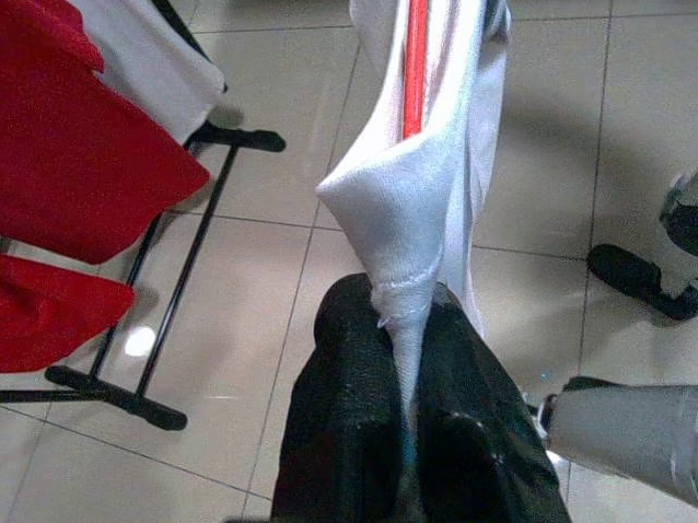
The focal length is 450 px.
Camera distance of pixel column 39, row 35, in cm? ~56.3 centimeters
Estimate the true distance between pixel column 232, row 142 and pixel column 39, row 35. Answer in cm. ~51.6 centimeters
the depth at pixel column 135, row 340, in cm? ~100.7 centimeters
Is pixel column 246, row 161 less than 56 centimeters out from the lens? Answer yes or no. no
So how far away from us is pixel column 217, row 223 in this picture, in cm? ~103.3 centimeters
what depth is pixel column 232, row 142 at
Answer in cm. ~106.6 centimeters
